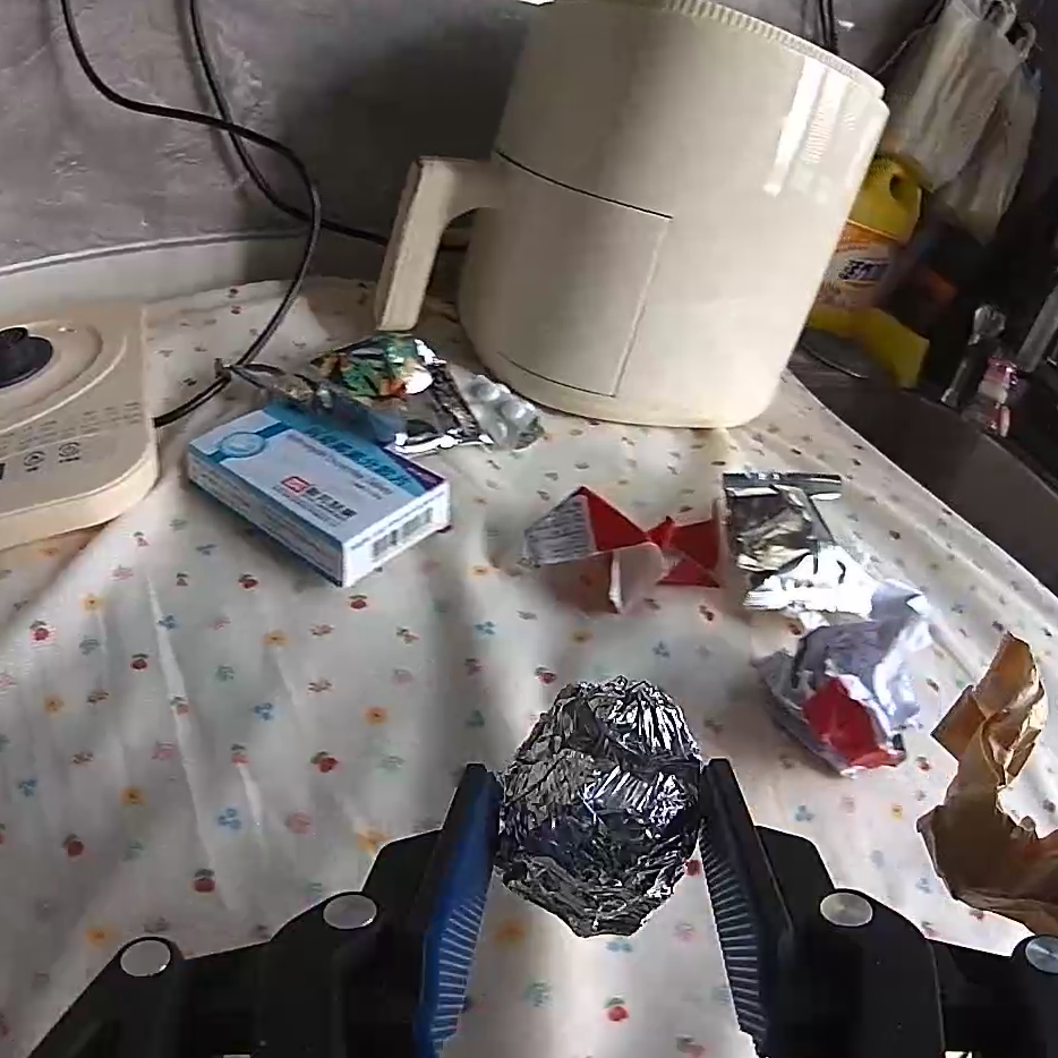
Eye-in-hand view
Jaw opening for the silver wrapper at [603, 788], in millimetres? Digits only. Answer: 36
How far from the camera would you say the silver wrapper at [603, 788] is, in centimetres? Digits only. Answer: 11.5
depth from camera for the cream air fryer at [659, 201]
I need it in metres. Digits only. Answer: 0.305
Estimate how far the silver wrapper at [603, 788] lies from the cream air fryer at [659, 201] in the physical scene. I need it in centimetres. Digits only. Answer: 30.3
